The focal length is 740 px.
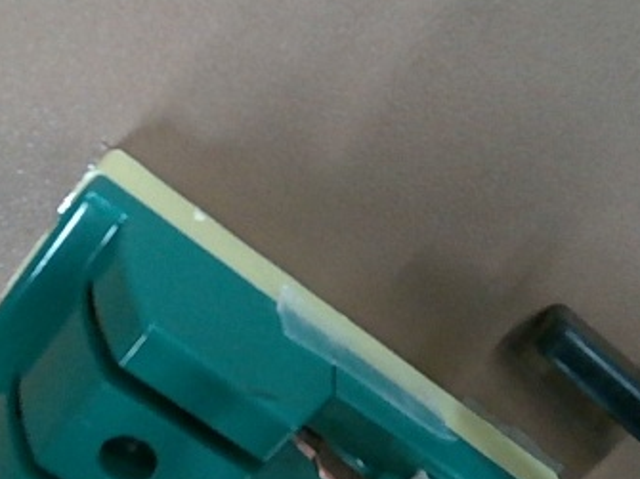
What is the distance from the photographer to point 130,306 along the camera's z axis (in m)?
0.106

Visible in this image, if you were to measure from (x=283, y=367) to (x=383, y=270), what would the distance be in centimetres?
4.0

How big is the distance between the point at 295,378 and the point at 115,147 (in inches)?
2.24

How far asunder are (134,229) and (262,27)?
0.044 metres

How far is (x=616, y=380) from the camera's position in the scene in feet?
0.441

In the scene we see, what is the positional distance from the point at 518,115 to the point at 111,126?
0.250 ft

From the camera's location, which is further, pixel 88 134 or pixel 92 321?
pixel 88 134

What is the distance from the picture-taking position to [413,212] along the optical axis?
14.5cm

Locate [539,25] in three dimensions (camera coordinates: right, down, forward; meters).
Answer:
(0.039, -0.038, 0.134)

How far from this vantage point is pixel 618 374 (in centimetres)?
13.4

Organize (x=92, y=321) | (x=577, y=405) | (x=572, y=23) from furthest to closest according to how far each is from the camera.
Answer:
(x=577, y=405) > (x=572, y=23) > (x=92, y=321)

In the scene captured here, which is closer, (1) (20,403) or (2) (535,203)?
(1) (20,403)

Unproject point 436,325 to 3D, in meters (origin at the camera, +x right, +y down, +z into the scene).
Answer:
(0.024, 0.018, 0.154)

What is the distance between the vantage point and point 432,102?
0.138 m

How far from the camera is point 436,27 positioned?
13.4cm

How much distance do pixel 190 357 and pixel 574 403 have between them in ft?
0.314

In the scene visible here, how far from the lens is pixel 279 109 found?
0.138 metres

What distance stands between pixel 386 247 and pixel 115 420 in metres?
0.065

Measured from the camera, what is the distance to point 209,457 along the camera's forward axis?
10.8cm

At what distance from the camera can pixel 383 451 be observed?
12.6 centimetres

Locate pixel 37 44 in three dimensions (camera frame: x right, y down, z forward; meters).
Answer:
(-0.051, -0.035, 0.133)

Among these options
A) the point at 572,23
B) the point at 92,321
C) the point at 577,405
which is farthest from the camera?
the point at 577,405

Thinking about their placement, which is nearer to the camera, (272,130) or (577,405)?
(272,130)
